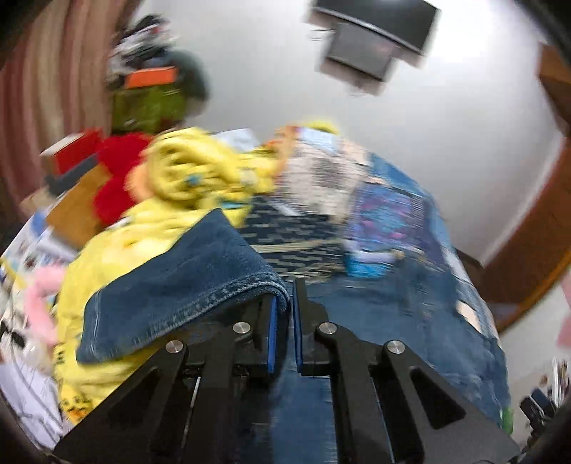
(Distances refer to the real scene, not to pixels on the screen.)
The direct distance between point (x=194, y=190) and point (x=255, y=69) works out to 123 centimeters.
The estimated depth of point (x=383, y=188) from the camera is 62 centimeters.
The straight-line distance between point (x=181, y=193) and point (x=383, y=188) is 55 centimeters.
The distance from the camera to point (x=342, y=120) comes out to 125 centimeters.
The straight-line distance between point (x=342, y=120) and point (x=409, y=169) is 60 centimeters.
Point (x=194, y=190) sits 35 centimeters from the camera.
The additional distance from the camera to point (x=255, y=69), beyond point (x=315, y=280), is 77 centimeters.
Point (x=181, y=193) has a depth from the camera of 34 centimeters.
